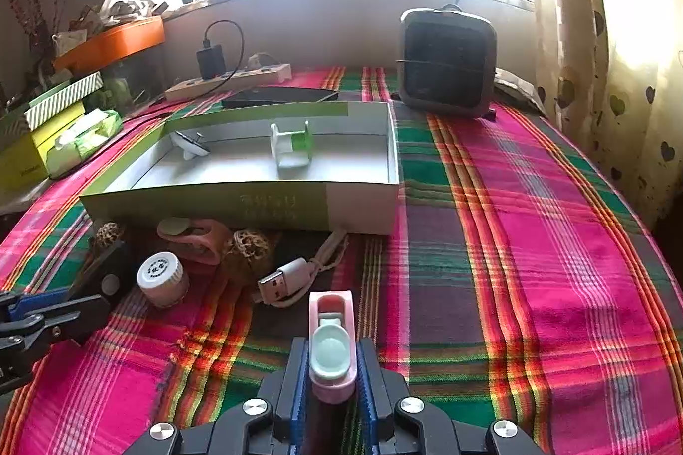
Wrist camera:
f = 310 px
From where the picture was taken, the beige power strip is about 449mm away.
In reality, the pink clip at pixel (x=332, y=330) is 17mm wide.
